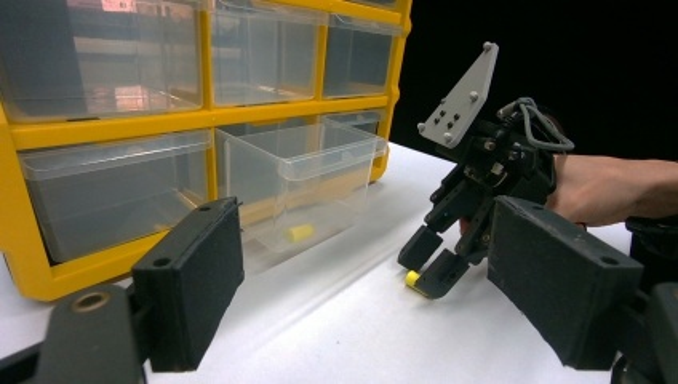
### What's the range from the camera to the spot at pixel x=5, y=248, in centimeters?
I'd estimate 19.8 centimeters.

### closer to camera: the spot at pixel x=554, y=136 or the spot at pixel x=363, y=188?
The spot at pixel x=554, y=136 is nearer the lens.

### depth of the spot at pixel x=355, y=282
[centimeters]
The spot at pixel x=355, y=282 sits about 29.1 centimeters away.

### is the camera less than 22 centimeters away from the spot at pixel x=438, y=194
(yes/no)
No

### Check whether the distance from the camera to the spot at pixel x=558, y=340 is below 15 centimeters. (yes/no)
Yes

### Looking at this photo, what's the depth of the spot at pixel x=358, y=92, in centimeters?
40.3 centimeters.

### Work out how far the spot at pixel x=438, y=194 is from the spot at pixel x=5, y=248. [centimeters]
Straight line: 30.6 centimeters.

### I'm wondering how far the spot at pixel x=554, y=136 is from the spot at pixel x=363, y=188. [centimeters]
They're about 16.2 centimeters apart.

